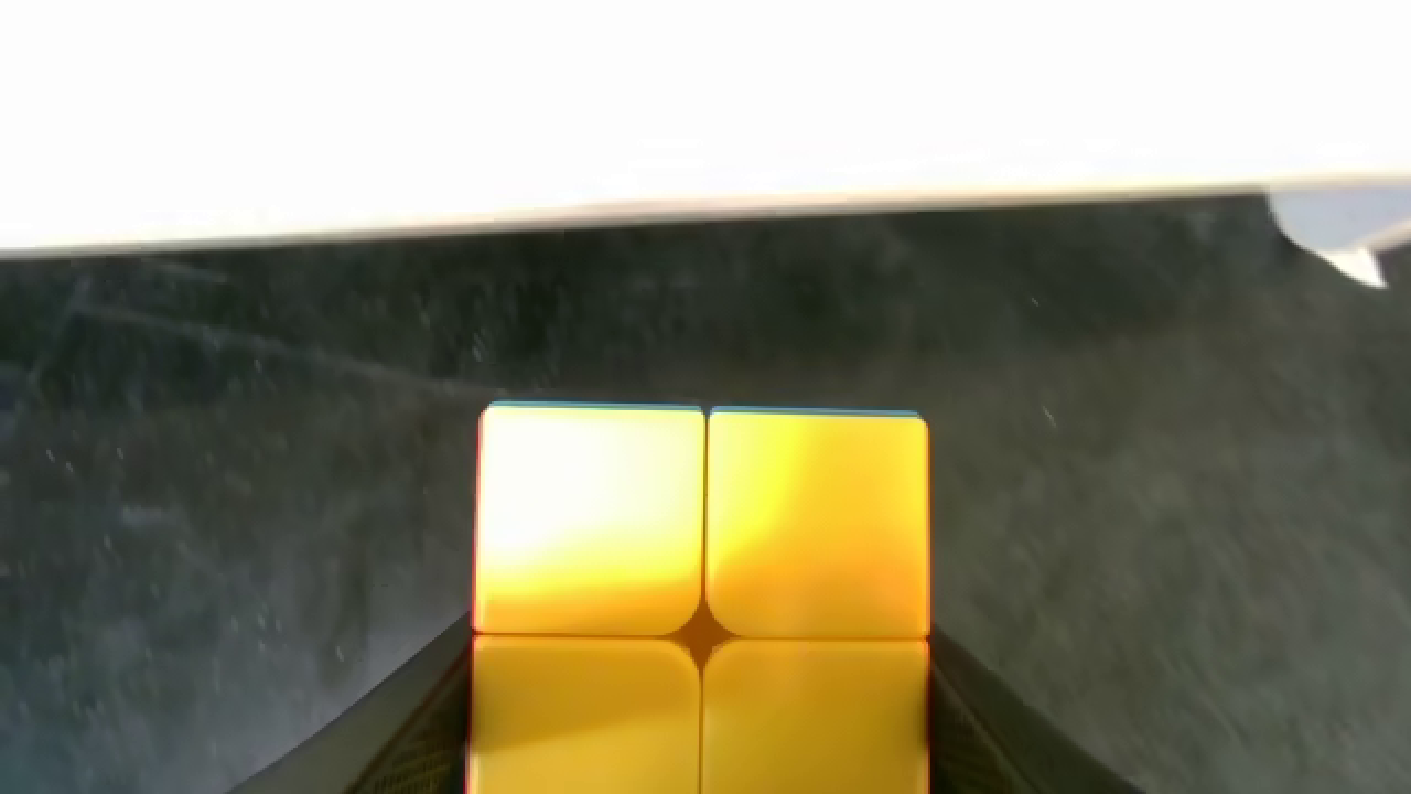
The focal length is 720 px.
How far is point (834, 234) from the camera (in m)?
0.272
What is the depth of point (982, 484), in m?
0.254
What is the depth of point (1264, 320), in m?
0.275
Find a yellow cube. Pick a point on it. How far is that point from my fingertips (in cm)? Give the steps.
Where the fingertips would meet: pixel (704, 626), depth ~ 9.9 cm
Yellow cube: pixel (821, 475), depth ~ 8.8 cm
Forward = object depth - fingertip depth = 8.8 - 9.9 = -1.1 cm
Right of the fingertips ~ 1.4 cm
Down from the fingertips ~ -2.2 cm
Total distance = sqrt(forward**2 + right**2 + down**2) = sqrt((-1.1)**2 + 1.4**2 + (-2.2)**2) = 2.8 cm
